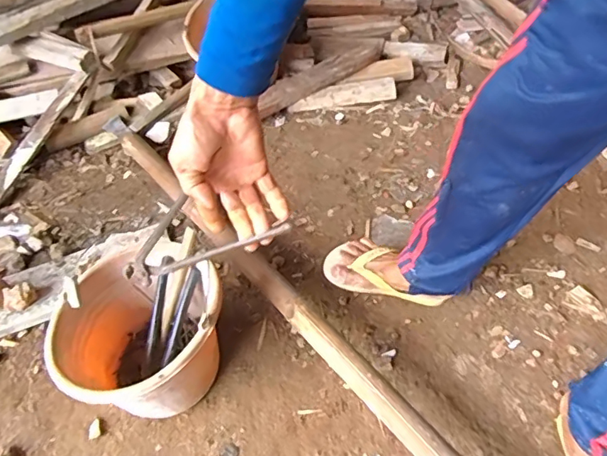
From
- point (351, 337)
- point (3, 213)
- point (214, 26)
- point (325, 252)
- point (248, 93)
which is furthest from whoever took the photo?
point (3, 213)

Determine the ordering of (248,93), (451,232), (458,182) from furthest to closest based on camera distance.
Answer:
1. (451,232)
2. (458,182)
3. (248,93)

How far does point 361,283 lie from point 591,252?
1.592 ft

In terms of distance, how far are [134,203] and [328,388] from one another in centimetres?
67.8

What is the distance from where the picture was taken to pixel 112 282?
88.7 centimetres

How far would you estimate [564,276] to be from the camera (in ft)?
3.221

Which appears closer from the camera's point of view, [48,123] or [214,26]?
[214,26]

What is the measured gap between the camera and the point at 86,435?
87.4 cm

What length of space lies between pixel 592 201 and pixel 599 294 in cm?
26.9

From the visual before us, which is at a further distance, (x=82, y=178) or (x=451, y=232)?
(x=82, y=178)

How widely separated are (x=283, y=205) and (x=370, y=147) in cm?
78.1

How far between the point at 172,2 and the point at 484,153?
49.08 inches

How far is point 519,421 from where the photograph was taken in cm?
80.6

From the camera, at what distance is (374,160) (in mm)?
1235

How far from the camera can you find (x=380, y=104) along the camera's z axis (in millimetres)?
1364

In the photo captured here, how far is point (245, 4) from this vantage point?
0.400m

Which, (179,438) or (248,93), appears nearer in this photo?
(248,93)

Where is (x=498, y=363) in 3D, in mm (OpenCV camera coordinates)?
(339, 235, 878)

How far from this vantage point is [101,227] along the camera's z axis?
1195 mm

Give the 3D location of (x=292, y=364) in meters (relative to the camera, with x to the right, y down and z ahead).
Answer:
(-0.021, 0.249, 0.918)

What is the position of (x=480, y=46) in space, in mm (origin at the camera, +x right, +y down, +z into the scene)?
(533, -546, 1517)

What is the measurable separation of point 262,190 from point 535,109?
0.310m

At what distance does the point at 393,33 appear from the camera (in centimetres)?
158.4
